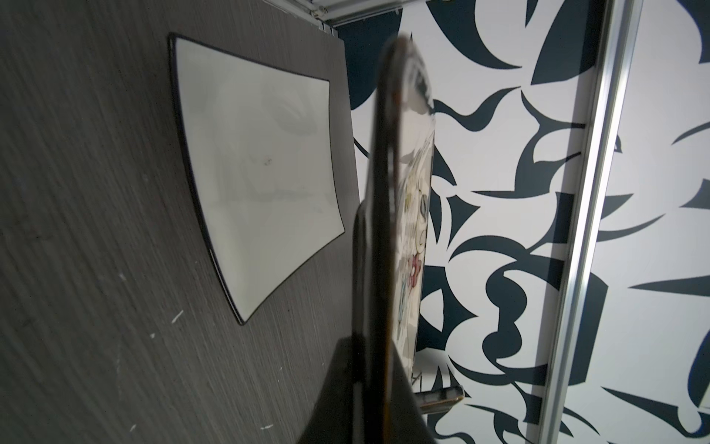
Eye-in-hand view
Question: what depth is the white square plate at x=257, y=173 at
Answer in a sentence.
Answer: By my estimate, the white square plate at x=257, y=173 is 0.254 m from the camera.

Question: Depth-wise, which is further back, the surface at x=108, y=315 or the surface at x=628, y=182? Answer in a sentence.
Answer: Of the surface at x=108, y=315 and the surface at x=628, y=182, the one farther from the camera is the surface at x=628, y=182.

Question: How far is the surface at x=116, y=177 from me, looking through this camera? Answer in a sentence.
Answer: Along the camera's viewing axis, the surface at x=116, y=177 is 0.158 m out.

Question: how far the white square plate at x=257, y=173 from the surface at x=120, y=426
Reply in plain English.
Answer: Straight-line distance, the white square plate at x=257, y=173 to the surface at x=120, y=426: 0.199 m.

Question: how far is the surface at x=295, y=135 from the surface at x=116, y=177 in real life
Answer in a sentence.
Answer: The actual distance between the surface at x=116, y=177 and the surface at x=295, y=135 is close to 0.177 m.

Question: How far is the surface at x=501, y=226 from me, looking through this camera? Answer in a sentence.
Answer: Seen from the camera, the surface at x=501, y=226 lies at a depth of 0.490 m.

